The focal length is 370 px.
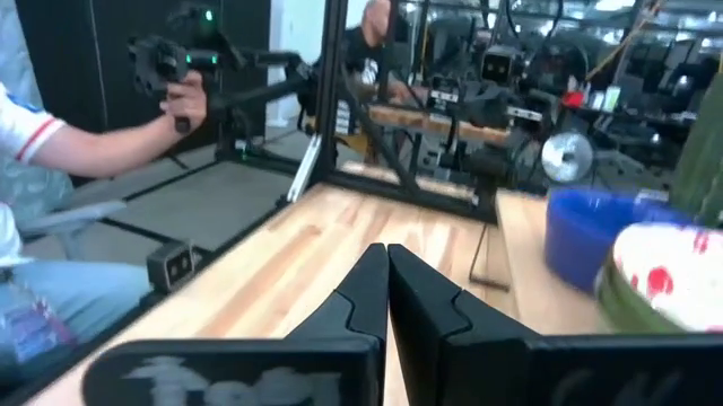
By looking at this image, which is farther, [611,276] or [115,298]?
[115,298]

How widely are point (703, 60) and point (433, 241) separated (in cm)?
409.4

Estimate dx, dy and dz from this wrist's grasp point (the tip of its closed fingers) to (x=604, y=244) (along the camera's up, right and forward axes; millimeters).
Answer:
(-13, 171, 159)

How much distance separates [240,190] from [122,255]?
37.90 inches

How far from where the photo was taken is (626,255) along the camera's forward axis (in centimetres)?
19.9

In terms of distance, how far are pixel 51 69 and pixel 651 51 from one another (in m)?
4.540

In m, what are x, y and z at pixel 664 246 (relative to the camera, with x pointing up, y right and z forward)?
(-0.027, 0.184, 0.219)

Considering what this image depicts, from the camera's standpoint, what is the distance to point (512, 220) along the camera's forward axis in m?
0.416

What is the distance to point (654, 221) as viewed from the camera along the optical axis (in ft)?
1.077

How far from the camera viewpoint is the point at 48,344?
1.904ft

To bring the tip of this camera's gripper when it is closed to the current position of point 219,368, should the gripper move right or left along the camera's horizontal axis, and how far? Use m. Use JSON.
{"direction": "left", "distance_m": 0.024}

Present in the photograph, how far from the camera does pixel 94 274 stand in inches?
26.49

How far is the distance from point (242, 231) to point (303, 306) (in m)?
0.203

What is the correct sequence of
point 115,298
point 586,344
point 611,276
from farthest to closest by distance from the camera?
1. point 115,298
2. point 611,276
3. point 586,344

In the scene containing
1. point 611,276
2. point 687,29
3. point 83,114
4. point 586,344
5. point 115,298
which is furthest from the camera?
point 687,29

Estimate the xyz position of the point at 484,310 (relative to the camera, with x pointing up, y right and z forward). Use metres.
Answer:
(-0.020, 0.023, 0.066)

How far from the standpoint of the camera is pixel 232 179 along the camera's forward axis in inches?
107.79

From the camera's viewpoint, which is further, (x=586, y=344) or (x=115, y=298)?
(x=115, y=298)

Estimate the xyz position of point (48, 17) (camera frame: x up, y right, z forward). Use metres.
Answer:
(0.962, -1.619, 1.898)

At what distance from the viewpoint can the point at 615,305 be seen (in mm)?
181

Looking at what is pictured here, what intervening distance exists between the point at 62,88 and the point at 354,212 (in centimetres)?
222.4

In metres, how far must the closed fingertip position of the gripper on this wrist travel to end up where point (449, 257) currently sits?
0.519

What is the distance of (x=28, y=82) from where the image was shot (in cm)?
167.0

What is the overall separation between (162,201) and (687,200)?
2469 mm

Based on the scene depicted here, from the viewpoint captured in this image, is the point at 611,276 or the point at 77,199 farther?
the point at 77,199

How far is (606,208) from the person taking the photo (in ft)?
1.150

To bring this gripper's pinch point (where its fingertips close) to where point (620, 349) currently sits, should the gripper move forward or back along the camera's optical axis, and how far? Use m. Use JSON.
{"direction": "back", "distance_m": 0.074}
